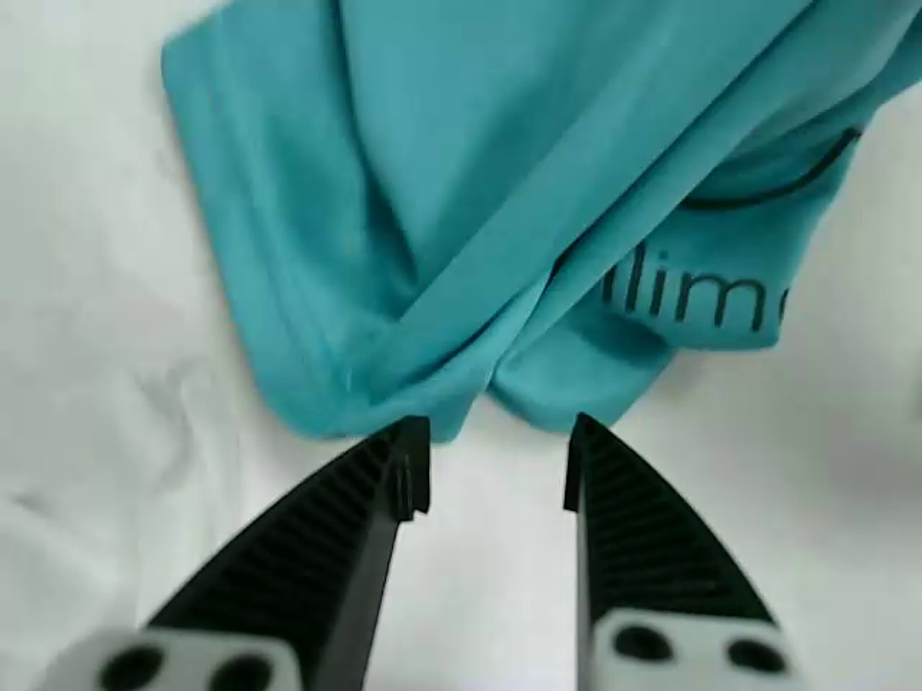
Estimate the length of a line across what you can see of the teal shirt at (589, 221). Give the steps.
True size ≈ 17.4 cm
Opposite edges: (205, 221), (818, 221)
Size in pixels = 818 - 205 = 613 px
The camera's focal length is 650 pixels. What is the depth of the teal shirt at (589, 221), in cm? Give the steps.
Distance = focal length × true size / size in pixels = 650 × 17.4 / 613 = 18.5 cm
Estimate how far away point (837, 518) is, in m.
0.196
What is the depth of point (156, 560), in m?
0.203
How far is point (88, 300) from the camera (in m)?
0.199
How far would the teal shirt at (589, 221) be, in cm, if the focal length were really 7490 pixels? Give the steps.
Distance = focal length × true size / size in pixels = 7490 × 17.4 / 613 = 212.6 cm
